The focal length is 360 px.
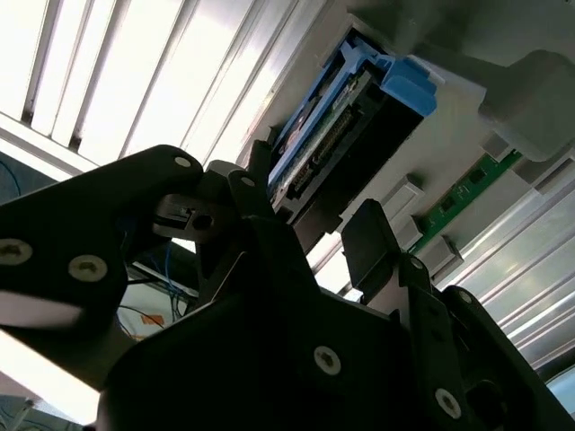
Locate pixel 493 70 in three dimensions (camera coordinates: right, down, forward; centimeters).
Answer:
(7.8, -5.4, 13.3)

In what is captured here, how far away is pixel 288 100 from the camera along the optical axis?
0.839 feet

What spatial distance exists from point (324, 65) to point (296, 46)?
0.038 metres

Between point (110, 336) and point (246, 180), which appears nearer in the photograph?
point (110, 336)

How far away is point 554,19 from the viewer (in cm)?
21.8

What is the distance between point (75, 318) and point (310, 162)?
0.087 meters

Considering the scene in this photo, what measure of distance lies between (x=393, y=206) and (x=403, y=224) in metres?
0.022

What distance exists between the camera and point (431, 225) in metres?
0.280

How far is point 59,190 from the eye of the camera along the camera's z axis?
0.079 m

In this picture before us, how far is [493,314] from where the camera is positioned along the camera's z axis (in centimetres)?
35.7

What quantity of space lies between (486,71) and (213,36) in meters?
0.180

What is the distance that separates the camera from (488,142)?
0.256 m

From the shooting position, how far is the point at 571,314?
350 millimetres

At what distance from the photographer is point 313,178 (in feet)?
0.416

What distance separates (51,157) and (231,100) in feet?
0.550

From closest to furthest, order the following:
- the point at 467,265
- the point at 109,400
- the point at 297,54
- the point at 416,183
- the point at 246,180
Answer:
the point at 109,400 → the point at 246,180 → the point at 297,54 → the point at 416,183 → the point at 467,265

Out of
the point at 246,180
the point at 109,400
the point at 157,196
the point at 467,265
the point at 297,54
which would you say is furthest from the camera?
the point at 467,265

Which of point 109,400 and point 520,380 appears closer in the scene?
point 109,400

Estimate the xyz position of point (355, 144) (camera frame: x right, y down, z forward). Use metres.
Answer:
(0.023, -0.023, 0.120)

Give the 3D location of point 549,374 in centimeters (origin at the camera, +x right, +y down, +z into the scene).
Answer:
(29.6, 18.2, 39.6)

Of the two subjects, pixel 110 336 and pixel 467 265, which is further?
pixel 467 265

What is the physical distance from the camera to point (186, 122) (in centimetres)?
27.7

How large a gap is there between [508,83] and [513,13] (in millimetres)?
142
